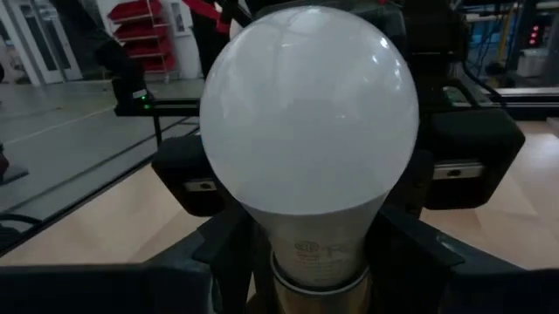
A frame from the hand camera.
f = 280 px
From the viewpoint of this shot, is the globe located at <310, 113> under 30 mm away? No
Give me the direct distance from the globe located at <310, 113> to point <79, 165>. In millimetres, please. Just the number. 2273
Which one is closer to the lens, point <79, 165> or point <242, 279>, in this image? point <242, 279>
how far away is point <28, 259> from the camera in this shot
In millimetres, please. Just the number. 231
